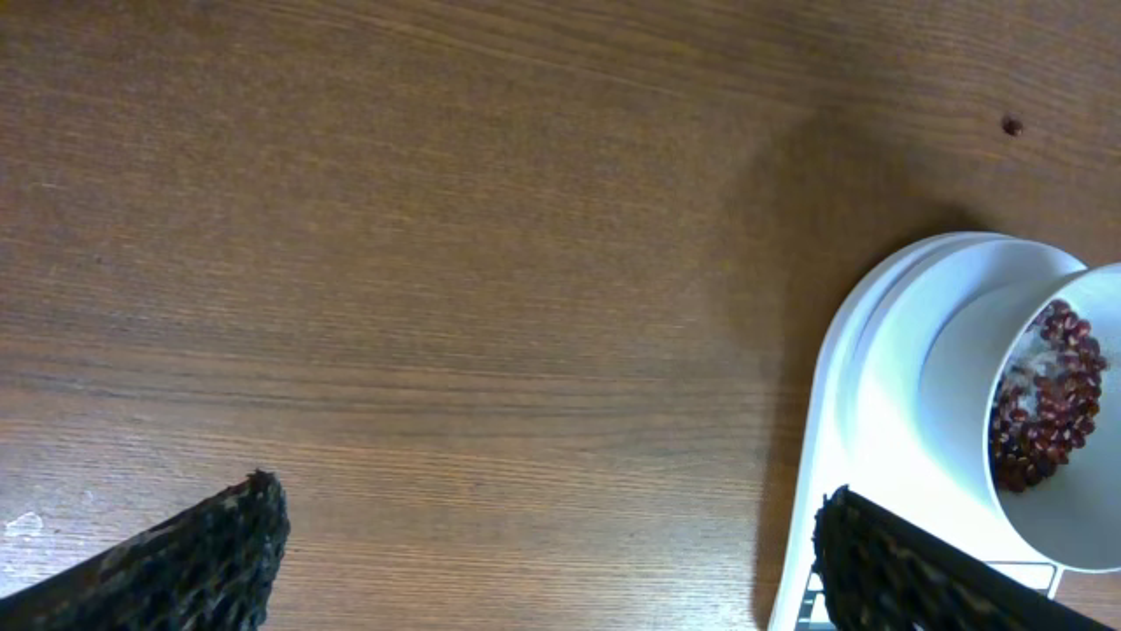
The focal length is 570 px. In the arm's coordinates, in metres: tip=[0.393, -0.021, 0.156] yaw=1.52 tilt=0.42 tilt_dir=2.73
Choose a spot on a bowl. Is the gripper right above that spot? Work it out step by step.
Bowl: pixel (1064, 514)
Where the gripper would land: (502, 366)
Offset right in the picture ≈ 0.241 m
Offset up in the picture ≈ -0.059 m
Picture right, in the arm's axes = (cos(yaw), sin(yaw)) = (cos(1.52), sin(1.52)) = (0.051, 0.999)
Picture up, in the arm's axes = (-sin(yaw), cos(yaw)) = (-0.999, 0.051)
Move = offset right × picture right + offset up × picture up = 0.241 × (0.051, 0.999) + (-0.059) × (-0.999, 0.051) = (0.071, 0.238) m
Target = tip + move = (0.393, -0.021) + (0.071, 0.238) = (0.464, 0.217) m
Distance to move = √(0.071² + 0.238²) = 0.248 m
Lined up (within 0.02 m)? 0.248 ≥ 0.02, so no
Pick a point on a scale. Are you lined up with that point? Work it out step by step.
Scale: pixel (866, 454)
Where the gripper would land: (502, 366)
Offset right in the picture ≈ 0.163 m
Offset up in the picture ≈ -0.038 m
Picture right, in the arm's axes = (cos(yaw), sin(yaw)) = (cos(1.52), sin(1.52)) = (0.051, 0.999)
Picture up, in the arm's axes = (-sin(yaw), cos(yaw)) = (-0.999, 0.051)
Move = offset right × picture right + offset up × picture up = 0.163 × (0.051, 0.999) + (-0.038) × (-0.999, 0.051) = (0.046, 0.161) m
Target = tip + move = (0.393, -0.021) + (0.046, 0.161) = (0.439, 0.140) m
Distance to move = √(0.046² + 0.161²) = 0.167 m
Lined up (within 0.02 m)? 0.167 ≥ 0.02, so no
